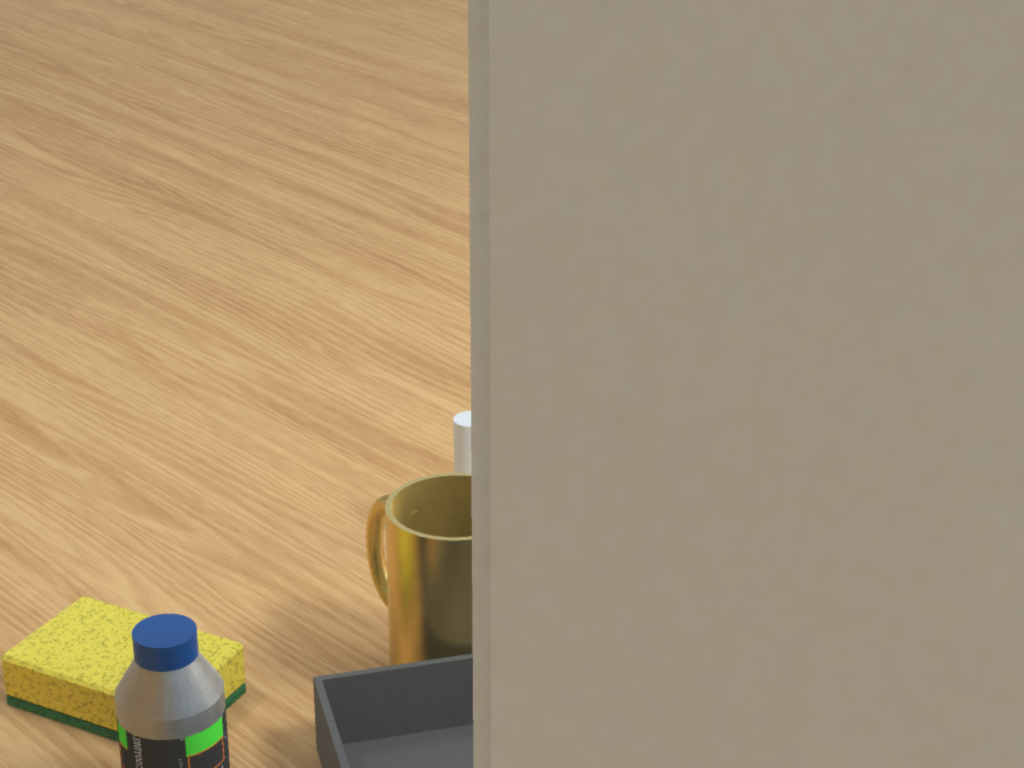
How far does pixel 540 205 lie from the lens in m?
0.460

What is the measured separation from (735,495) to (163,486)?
0.826 metres

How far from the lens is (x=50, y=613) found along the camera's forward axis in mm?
1113

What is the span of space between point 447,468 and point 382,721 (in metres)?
0.307

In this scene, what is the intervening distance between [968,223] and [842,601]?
10.4 cm

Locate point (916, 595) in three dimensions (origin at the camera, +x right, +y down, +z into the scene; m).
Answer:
(0.100, 0.052, 0.475)

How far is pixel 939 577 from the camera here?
0.472 metres

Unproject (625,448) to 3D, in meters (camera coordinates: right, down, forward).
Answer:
(0.028, 0.016, 0.481)

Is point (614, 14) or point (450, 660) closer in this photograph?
point (614, 14)

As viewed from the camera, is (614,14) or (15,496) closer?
(614,14)

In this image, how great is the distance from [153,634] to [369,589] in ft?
0.838

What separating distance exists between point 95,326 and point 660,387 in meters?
1.079

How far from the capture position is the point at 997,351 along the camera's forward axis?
444mm

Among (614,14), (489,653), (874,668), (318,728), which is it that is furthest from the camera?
(318,728)

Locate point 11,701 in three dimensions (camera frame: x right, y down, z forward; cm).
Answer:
(-26.6, 16.8, 102.6)

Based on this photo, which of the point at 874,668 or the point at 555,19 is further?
the point at 874,668

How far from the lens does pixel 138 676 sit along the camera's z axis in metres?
0.895

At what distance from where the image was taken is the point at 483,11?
1.470 ft

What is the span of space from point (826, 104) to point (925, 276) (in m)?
0.046

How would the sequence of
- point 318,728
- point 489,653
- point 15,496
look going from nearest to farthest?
point 489,653 → point 318,728 → point 15,496

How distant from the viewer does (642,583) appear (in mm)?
496

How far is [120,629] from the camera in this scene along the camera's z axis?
3.410 feet

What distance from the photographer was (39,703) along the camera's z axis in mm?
1015
